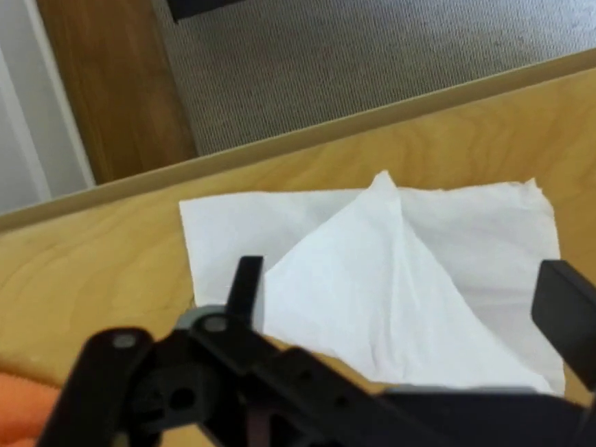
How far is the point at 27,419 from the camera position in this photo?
29.7 centimetres

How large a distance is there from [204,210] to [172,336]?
0.566 ft

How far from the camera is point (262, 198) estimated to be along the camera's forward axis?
28.4 cm

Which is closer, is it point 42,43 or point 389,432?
point 389,432

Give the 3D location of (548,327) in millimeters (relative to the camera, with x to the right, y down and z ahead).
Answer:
(75, 31, 151)

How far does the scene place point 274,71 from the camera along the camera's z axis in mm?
1012

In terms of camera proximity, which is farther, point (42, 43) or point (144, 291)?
point (42, 43)

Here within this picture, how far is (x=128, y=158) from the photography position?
1.05 metres

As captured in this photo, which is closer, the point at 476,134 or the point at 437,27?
the point at 476,134

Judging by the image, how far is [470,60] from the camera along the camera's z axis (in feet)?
3.23

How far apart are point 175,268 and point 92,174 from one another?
0.86 metres

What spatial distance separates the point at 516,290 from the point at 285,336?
0.14 meters

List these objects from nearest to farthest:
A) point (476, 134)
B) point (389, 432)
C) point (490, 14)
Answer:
point (389, 432) < point (476, 134) < point (490, 14)

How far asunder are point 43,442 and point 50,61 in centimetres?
109.2

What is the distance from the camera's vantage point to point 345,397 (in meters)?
0.09

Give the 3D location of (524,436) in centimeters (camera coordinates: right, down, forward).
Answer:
(3.8, 3.6, 8.5)

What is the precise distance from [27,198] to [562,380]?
818 mm

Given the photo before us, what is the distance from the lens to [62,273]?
29.4 centimetres

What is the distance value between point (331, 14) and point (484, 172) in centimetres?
80.5

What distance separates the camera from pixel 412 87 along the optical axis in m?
1.00

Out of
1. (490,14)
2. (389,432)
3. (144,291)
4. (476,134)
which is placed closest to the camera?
(389,432)

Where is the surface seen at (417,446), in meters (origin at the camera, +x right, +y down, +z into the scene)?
(0.017, 0.032, 0.072)

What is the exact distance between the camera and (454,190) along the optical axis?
27.9 centimetres
